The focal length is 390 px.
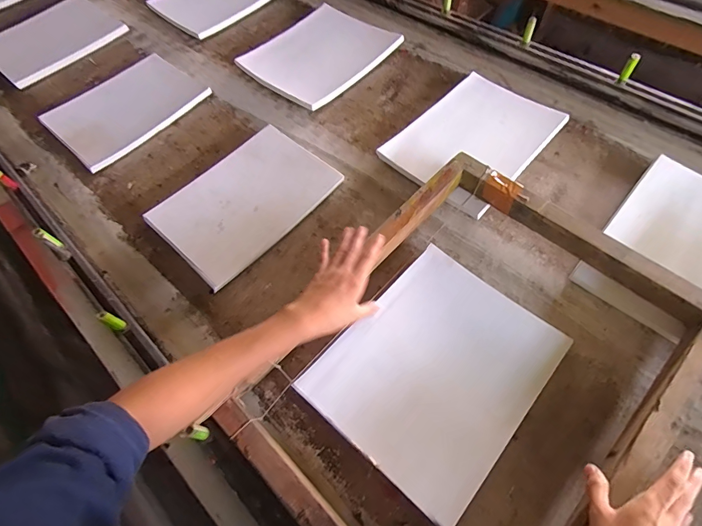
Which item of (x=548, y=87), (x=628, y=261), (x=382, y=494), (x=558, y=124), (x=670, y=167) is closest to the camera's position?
(x=382, y=494)

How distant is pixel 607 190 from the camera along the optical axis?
2.014 ft

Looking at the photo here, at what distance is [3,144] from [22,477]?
805mm

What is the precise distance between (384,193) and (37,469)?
1.740 feet

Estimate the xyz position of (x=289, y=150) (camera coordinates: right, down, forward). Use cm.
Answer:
(-10.5, -19.3, 66.4)

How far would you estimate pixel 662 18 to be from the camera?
0.920m

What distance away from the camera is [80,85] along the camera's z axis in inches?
32.86

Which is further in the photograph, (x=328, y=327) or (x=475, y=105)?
(x=475, y=105)

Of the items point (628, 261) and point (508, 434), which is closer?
point (508, 434)

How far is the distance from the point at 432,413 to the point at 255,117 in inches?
24.43

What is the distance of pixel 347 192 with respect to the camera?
0.641m

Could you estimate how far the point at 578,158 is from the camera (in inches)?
25.55

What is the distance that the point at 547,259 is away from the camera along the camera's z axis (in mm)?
559

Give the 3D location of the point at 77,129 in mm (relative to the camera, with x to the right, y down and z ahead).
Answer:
(-542, -264, 768)

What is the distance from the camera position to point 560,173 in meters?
0.637

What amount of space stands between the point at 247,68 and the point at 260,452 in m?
0.737

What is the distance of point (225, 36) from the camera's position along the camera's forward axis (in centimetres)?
90.8

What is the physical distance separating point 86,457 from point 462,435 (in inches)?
14.47

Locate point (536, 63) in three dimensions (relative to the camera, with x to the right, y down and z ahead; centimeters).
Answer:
(35.9, -38.7, 75.3)

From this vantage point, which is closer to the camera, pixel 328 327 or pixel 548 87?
pixel 328 327

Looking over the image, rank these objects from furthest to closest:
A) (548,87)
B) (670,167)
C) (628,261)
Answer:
1. (548,87)
2. (670,167)
3. (628,261)

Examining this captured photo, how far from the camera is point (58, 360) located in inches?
43.41

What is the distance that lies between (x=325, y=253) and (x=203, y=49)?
2.234 feet
